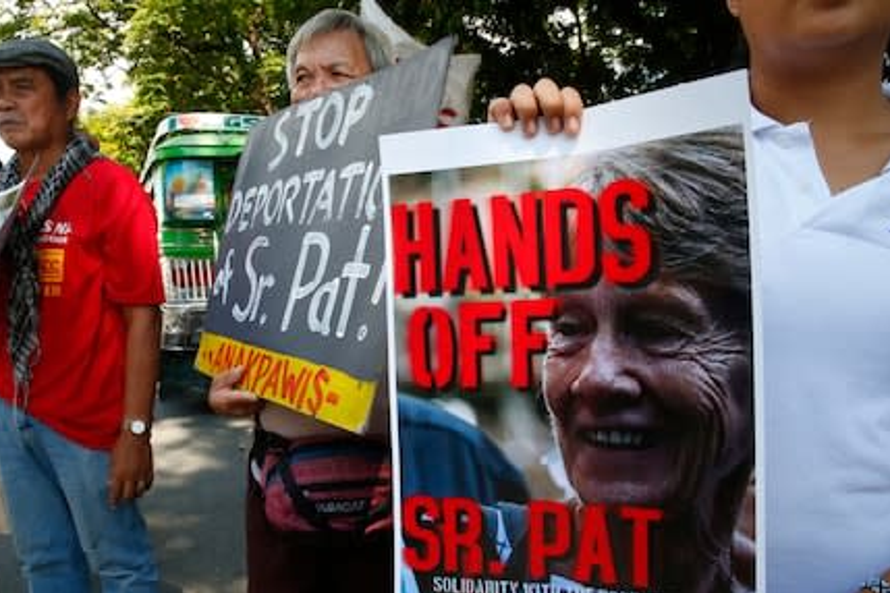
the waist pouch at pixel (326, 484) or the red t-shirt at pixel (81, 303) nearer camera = waist pouch
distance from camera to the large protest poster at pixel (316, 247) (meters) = 2.4
